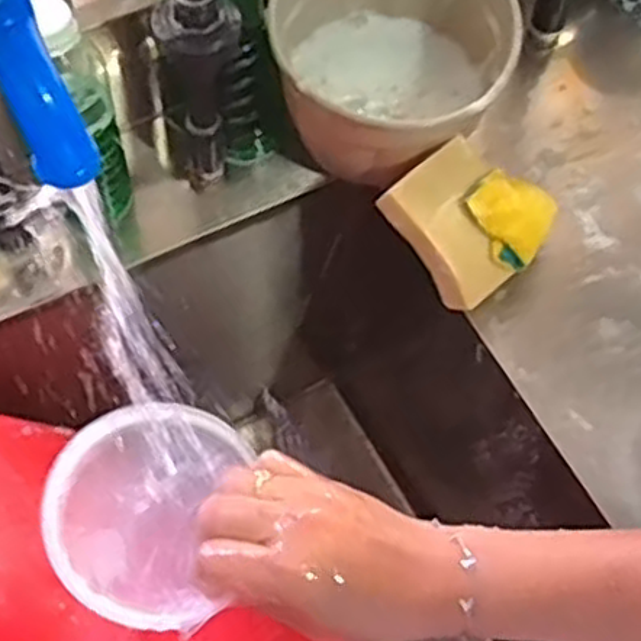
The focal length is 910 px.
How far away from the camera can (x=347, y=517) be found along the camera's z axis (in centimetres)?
41.7

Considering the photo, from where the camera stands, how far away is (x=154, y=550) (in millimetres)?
447

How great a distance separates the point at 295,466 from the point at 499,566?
0.357 feet

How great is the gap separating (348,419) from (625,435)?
0.419 metres

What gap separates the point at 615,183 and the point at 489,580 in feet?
1.350

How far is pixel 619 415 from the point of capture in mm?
625

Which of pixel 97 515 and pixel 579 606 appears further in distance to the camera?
pixel 97 515

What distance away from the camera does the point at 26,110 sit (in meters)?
0.275

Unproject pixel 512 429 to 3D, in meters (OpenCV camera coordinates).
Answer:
(0.142, 0.082, 0.664)

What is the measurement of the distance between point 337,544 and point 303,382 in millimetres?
615

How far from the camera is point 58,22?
54.0 cm

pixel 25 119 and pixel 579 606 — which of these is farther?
pixel 579 606

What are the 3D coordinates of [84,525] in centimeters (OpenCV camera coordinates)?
(-11.8, 10.4, 44.7)

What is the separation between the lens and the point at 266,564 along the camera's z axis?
39.4 cm

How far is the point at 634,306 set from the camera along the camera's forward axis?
0.661 m

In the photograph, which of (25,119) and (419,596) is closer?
(25,119)

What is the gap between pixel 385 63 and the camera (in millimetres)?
725

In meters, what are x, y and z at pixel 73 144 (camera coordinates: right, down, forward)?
(-0.075, -0.053, 0.283)

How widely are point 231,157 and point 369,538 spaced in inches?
14.99

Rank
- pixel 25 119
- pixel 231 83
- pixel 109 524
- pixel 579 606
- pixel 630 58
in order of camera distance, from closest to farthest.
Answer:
pixel 25 119, pixel 579 606, pixel 109 524, pixel 231 83, pixel 630 58

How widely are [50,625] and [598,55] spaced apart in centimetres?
68.8

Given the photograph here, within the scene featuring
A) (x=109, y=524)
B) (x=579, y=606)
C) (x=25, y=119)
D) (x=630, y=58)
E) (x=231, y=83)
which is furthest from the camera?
(x=630, y=58)

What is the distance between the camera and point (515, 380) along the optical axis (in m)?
0.632
